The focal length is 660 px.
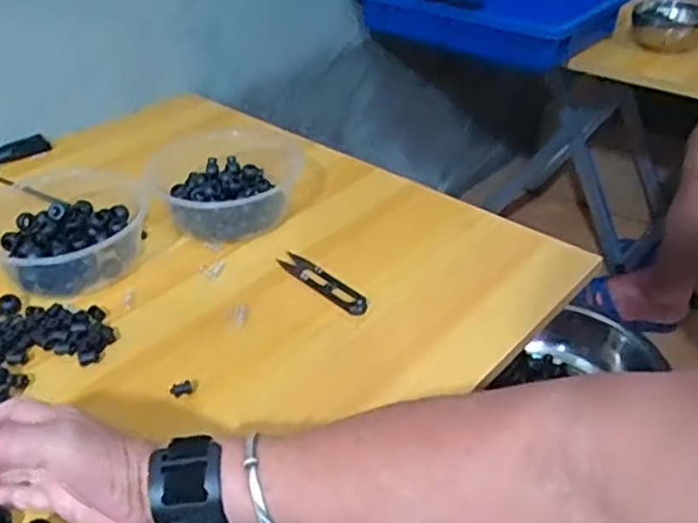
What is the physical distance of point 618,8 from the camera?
0.788 metres

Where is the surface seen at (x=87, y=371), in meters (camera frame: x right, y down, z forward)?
(-0.183, 0.077, 0.452)

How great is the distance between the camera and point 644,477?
0.250 metres

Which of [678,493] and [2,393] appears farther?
[2,393]

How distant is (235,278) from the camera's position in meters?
0.531

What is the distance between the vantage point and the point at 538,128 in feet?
3.608

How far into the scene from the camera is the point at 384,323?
0.496 metres

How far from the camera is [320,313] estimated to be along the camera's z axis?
505 mm

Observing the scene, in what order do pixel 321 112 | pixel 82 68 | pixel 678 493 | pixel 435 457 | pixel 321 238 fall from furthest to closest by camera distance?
pixel 321 112
pixel 82 68
pixel 321 238
pixel 435 457
pixel 678 493

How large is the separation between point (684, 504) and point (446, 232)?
0.354 metres

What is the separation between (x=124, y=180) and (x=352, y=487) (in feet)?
1.262

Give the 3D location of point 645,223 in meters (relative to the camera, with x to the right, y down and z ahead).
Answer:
(0.560, -0.071, 1.269)

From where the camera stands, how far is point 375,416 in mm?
319

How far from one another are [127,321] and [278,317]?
115mm

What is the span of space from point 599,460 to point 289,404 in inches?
8.80

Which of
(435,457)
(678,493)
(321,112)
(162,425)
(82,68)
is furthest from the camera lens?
(321,112)

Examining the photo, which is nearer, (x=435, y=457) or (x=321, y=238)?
(x=435, y=457)

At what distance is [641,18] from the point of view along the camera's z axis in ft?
2.553

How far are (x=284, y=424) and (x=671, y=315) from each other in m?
0.837

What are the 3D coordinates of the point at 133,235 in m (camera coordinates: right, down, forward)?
(-0.186, -0.022, 0.558)

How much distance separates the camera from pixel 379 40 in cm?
97.6

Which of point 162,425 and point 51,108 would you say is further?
point 51,108

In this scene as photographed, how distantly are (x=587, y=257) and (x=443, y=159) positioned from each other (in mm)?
657
